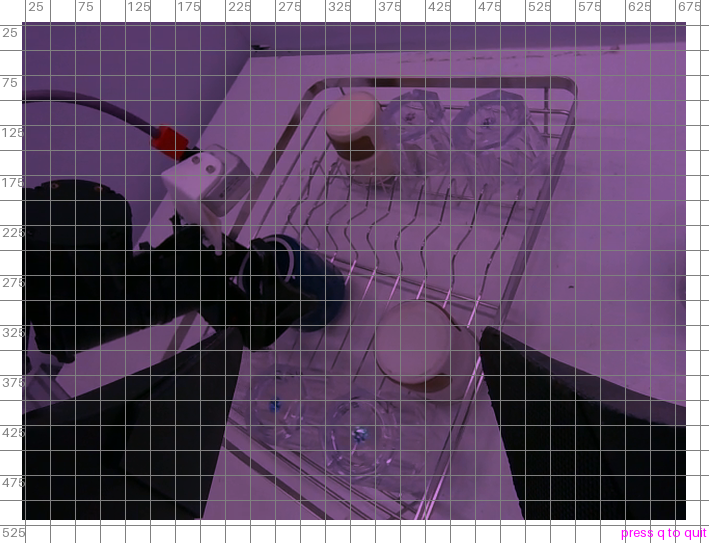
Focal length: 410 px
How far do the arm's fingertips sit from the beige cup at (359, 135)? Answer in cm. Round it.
33cm.
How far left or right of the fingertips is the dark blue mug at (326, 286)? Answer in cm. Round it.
Left 4cm.
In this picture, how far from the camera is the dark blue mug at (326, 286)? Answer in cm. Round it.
43cm.
